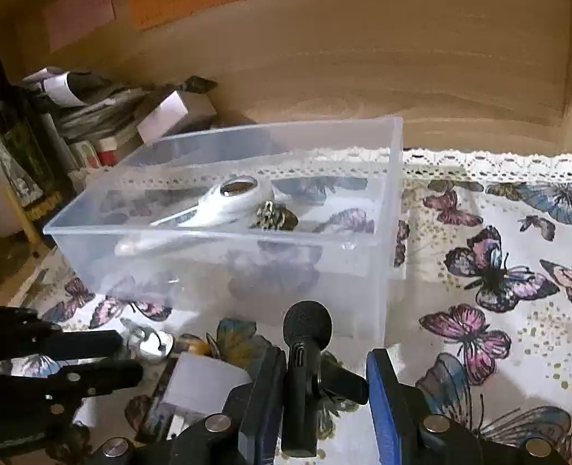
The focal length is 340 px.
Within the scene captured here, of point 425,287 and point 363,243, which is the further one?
point 425,287

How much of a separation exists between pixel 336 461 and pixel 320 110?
0.37m

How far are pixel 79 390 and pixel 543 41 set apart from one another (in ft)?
1.64

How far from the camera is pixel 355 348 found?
0.588 ft

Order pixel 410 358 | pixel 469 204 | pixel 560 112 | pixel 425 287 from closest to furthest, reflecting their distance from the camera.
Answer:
1. pixel 410 358
2. pixel 425 287
3. pixel 469 204
4. pixel 560 112

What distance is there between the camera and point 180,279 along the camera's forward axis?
20.3 cm

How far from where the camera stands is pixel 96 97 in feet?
1.23

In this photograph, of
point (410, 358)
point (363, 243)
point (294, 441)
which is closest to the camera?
point (294, 441)

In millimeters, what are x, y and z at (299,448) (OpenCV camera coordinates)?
(3, 68, 93)

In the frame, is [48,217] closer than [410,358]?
No

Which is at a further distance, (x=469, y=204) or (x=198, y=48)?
(x=198, y=48)

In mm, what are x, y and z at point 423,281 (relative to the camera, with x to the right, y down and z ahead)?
(90, 31, 209)

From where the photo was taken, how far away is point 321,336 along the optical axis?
124 mm

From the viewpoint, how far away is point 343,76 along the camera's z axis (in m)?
0.36

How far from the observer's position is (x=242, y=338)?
0.651 feet

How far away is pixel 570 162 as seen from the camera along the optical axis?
25.4 cm

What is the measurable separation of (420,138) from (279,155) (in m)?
0.17

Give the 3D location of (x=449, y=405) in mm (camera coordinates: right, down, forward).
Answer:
(80, 84, 139)

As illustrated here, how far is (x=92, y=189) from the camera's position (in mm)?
272

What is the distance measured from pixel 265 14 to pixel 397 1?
0.481 ft

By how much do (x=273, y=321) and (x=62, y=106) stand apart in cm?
38.0

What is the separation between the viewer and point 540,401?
118mm

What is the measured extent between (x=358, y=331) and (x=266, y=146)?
0.689 ft
